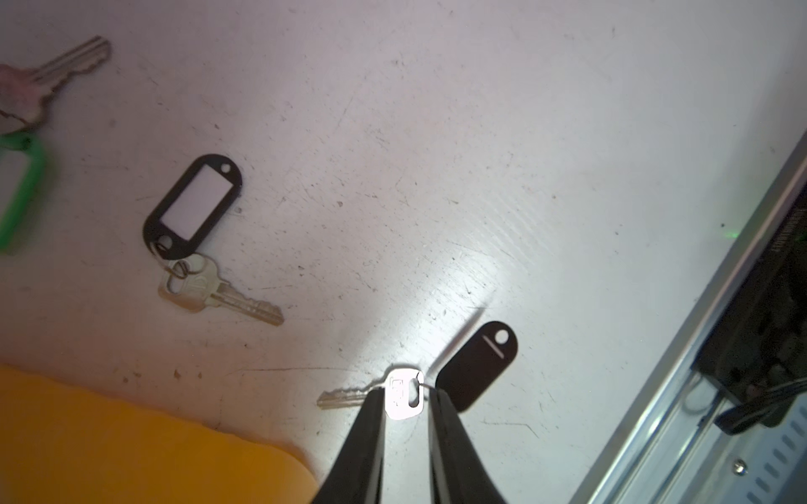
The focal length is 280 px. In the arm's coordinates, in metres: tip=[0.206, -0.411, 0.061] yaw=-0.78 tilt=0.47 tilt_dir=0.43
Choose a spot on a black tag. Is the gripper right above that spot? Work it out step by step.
Black tag: pixel (478, 364)
Where the gripper would land: (388, 351)
Offset right in the picture ≈ 0.049 m
Offset up in the picture ≈ -0.011 m
Picture right, in the arm's axes = (cos(yaw), sin(yaw)) = (cos(-0.78), sin(-0.78)) = (0.711, -0.703)
Picture up, in the arm's axes = (-sin(yaw), cos(yaw)) = (0.703, 0.711)
Move = offset right × picture right + offset up × picture up = 0.049 × (0.711, -0.703) + (-0.011) × (0.703, 0.711) = (0.027, -0.042) m
Goal = tip + move = (0.206, -0.411) + (0.027, -0.042) = (0.233, -0.453) m
Length of the move = √(0.027² + (-0.042)²) = 0.050 m
Lined up (within 0.02 m)? 0.050 ≥ 0.02, so no
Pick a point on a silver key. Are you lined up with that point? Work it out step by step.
Silver key: pixel (404, 393)
Where the gripper would land: (388, 351)
Offset right in the picture ≈ 0.008 m
Offset up in the picture ≈ -0.021 m
Picture right, in the arm's axes = (cos(yaw), sin(yaw)) = (cos(-0.78), sin(-0.78)) = (0.711, -0.703)
Picture up, in the arm's axes = (-sin(yaw), cos(yaw)) = (0.703, 0.711)
Move = offset right × picture right + offset up × picture up = 0.008 × (0.711, -0.703) + (-0.021) × (0.703, 0.711) = (-0.009, -0.021) m
Goal = tip + move = (0.206, -0.411) + (-0.009, -0.021) = (0.197, -0.432) m
Length of the move = √((-0.009)² + (-0.021)²) = 0.023 m
Lined up (within 0.02 m)? 0.023 ≥ 0.02, so no
